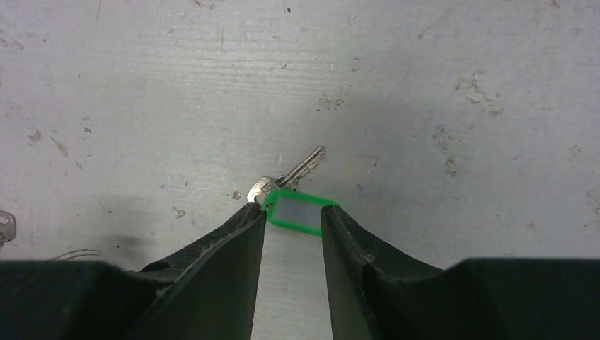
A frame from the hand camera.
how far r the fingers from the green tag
3 centimetres.
